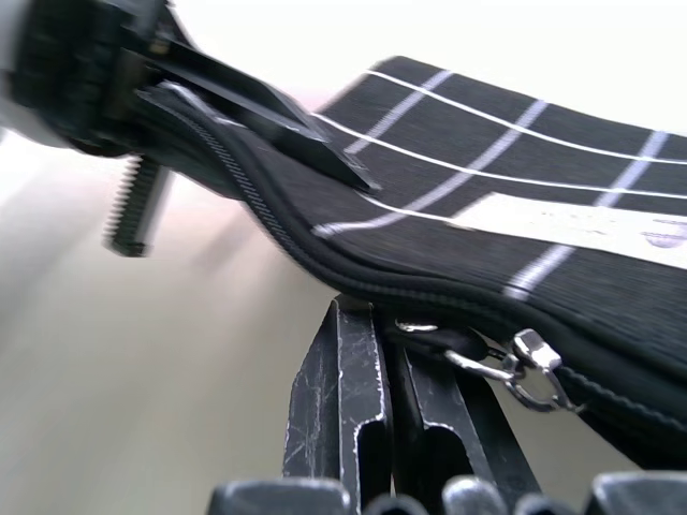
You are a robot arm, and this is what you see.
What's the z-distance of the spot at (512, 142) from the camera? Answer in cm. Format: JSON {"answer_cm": 13.6}
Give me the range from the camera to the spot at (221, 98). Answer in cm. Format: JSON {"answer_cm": 11.8}
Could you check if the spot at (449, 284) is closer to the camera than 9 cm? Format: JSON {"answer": true}
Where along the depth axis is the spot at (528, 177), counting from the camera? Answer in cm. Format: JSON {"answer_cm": 12.1}
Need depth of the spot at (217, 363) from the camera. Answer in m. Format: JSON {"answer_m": 0.175}
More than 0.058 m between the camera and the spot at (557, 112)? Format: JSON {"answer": true}
